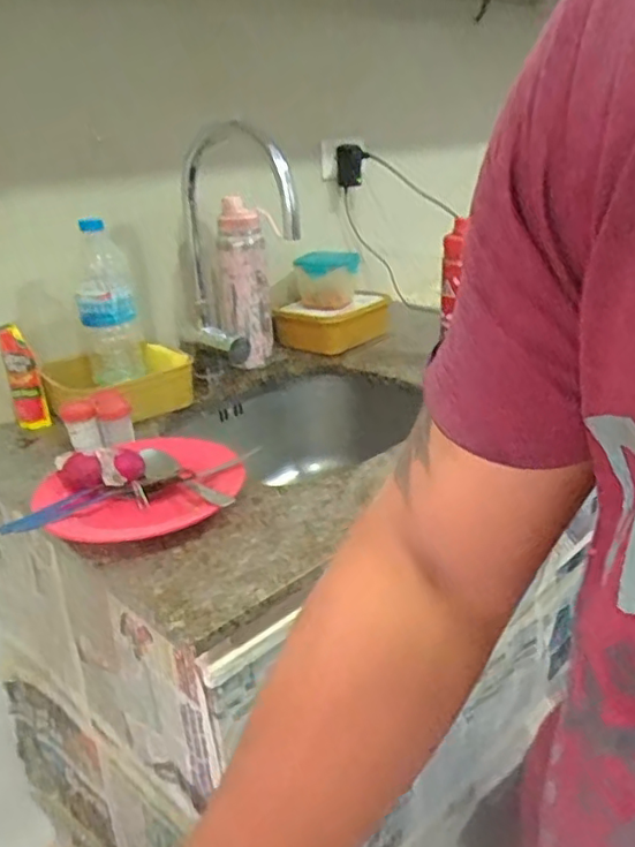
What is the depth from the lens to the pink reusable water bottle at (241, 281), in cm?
108.8
